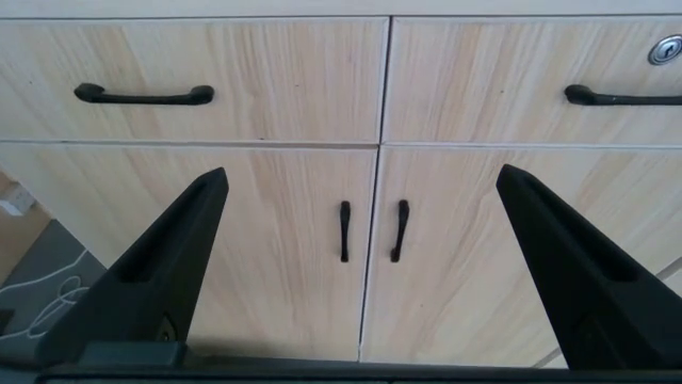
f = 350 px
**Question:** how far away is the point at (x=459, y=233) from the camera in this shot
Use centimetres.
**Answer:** 50 centimetres

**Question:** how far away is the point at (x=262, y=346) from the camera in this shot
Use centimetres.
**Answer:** 90 centimetres

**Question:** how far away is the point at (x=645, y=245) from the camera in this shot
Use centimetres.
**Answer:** 55 centimetres

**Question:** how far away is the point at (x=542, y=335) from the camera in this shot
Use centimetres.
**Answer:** 84 centimetres

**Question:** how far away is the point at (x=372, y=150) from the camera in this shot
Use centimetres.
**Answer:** 38 centimetres

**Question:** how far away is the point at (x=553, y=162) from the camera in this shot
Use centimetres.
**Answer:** 40 centimetres

